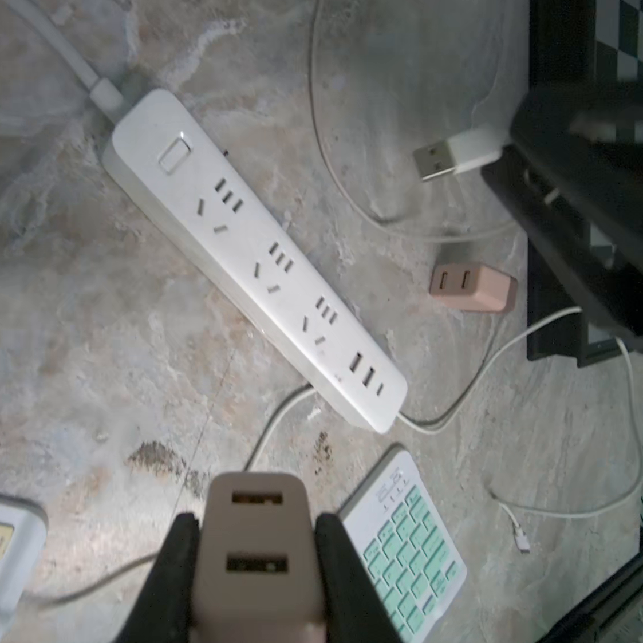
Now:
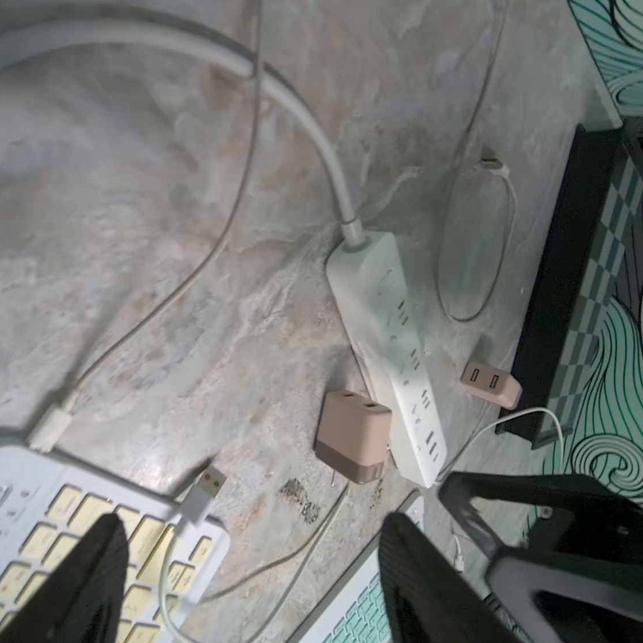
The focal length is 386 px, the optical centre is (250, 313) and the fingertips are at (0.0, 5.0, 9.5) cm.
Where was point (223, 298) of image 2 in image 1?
out of view
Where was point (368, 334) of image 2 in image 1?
[180, 230]
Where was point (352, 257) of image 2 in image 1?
[111, 133]
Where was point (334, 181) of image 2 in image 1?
[51, 42]
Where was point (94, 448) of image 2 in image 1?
out of view
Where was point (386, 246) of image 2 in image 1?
[158, 106]
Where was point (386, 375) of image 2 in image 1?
[231, 281]
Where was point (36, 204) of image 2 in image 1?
out of view
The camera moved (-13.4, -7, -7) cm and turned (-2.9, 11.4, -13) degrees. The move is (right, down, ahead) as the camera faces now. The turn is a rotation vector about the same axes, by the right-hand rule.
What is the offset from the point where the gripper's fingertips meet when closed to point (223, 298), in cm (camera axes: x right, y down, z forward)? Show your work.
In image 1: out of view, so can't triangulate
Depth ~ 19.8 cm
Right of the camera = (x - centre x) * depth / focal length = (223 - 250) * 19.8 / 386 = -1.4 cm
Down from the camera = (y - centre y) * depth / focal length = (298 - 313) * 19.8 / 386 = -0.8 cm
From the fingertips = (right, down, depth) - fingertips = (-1.4, -0.8, 19.8) - (0.0, 5.0, 9.5) = (-1.4, -5.8, 10.3) cm
Would closing now pinch that exact spot? no
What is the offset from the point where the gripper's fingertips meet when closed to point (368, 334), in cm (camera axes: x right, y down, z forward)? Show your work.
In image 1: (180, 230)
Lens distortion: small
Corrected for the turn = (180, 230) rotated by (2.9, -11.4, 13) degrees = (121, 181)
Parallax in x = 121 - 368 = -247 px
Pixels from centre = 121 - 250 = -129 px
Depth = (focal length * move right - pixels from centre * move ahead) / parallax = (386 * (-13.4) - (-129) * (-7)) / (-247) = (-5172.4 - 903) / (-247) = -6075.4 / (-247) = 24.6 cm
Right of the camera = (x - centre x) * depth / focal length = (368 - 250) * 24.6 / 386 = 7.5 cm
Down from the camera = (y - centre y) * depth / focal length = (334 - 313) * 24.6 / 386 = 1.3 cm
From the fingertips = (right, down, depth) - fingertips = (7.5, 1.3, 24.6) - (0.0, 5.0, 9.5) = (7.5, -3.7, 15.1) cm
Would closing now pinch that exact spot? no
